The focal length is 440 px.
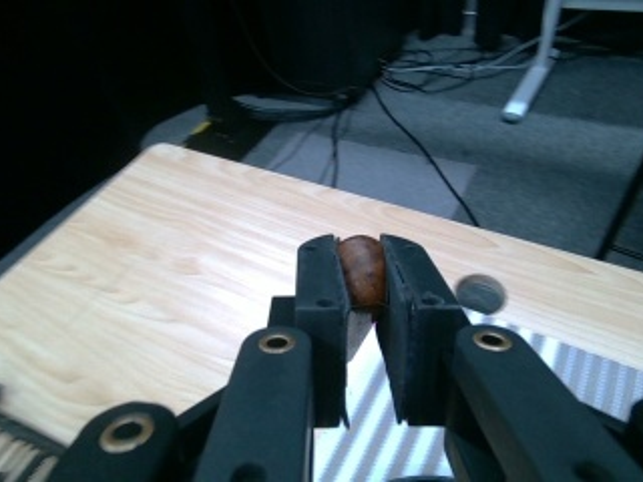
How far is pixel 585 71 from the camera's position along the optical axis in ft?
5.651

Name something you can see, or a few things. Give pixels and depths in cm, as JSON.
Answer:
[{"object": "brown handle", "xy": [362, 272], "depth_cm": 9.8}]

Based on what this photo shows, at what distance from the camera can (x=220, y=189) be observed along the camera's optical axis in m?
0.602

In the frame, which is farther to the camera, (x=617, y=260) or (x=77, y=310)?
(x=617, y=260)

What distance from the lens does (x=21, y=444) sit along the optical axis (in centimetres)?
41.0

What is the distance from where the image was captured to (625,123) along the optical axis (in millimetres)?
1494

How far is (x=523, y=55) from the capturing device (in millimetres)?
1862

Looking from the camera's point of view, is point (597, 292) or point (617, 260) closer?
point (597, 292)

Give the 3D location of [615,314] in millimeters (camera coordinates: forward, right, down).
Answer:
(398, 270, 67)

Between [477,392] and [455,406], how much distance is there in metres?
0.013

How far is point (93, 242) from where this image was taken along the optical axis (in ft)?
1.881

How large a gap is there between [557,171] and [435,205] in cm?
41.3

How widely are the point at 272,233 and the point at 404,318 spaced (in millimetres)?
459

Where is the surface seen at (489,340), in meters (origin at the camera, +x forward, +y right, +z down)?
(0.071, 0.027, 0.016)

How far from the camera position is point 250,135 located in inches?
70.03

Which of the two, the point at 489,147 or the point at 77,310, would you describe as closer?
the point at 77,310

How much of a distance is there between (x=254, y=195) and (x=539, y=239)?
0.969m

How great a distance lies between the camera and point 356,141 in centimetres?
165.4
